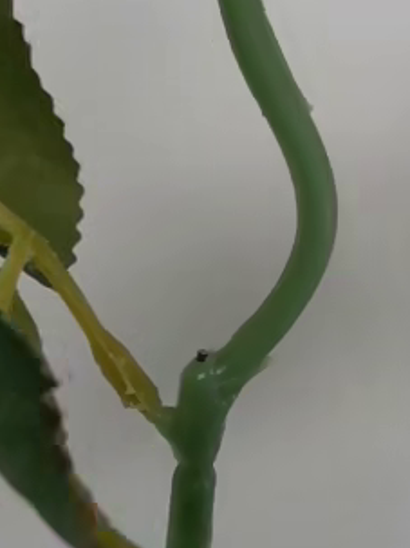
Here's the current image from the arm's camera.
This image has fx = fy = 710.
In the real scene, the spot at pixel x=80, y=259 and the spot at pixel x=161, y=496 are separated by 10.3 cm, point to point.
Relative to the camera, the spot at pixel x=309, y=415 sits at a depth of 31.6 cm.
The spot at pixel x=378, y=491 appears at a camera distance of 32.5 cm.
